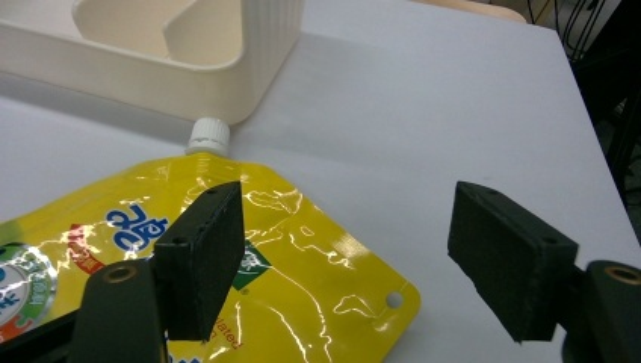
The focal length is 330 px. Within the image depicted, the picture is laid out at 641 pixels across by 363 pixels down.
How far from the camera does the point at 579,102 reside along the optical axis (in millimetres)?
245

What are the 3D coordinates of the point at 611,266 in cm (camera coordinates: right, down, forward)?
(5.7, 1.7, 6.4)

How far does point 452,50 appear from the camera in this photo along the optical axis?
10.67 inches

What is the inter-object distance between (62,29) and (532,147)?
345mm

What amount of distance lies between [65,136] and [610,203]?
12.60 inches

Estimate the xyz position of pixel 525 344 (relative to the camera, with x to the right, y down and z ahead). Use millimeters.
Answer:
(87, 69, 139)

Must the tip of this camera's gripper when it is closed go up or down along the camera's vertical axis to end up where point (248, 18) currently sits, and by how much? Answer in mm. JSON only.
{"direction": "up", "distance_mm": 81}

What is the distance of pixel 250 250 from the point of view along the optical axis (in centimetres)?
15.1

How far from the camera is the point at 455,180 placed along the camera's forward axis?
0.629ft

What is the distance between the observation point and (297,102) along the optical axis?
0.724 feet

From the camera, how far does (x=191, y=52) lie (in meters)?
0.180

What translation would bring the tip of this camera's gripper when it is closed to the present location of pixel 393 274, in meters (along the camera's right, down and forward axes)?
(0.021, 0.032, 0.022)

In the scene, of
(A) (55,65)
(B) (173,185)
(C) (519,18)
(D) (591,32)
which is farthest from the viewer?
(D) (591,32)

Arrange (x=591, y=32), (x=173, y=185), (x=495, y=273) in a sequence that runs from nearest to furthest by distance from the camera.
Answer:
(x=495, y=273)
(x=173, y=185)
(x=591, y=32)

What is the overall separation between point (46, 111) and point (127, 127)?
54 mm

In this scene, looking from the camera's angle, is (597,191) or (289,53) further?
(289,53)

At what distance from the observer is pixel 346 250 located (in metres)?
0.147

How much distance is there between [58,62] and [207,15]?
0.088 m

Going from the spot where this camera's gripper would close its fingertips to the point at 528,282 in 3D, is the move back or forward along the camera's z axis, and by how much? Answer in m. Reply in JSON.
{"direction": "back", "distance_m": 0.044}

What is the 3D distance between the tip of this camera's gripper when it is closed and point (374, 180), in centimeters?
7.8

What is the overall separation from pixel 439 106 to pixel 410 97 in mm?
21

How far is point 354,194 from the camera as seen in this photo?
7.11 inches

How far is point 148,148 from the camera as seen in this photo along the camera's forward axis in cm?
18.9

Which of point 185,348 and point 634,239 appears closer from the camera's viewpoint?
point 185,348

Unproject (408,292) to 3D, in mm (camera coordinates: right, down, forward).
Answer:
(35, 44, 128)

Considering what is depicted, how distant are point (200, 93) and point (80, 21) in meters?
0.069

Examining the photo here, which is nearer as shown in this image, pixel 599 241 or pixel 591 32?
pixel 599 241
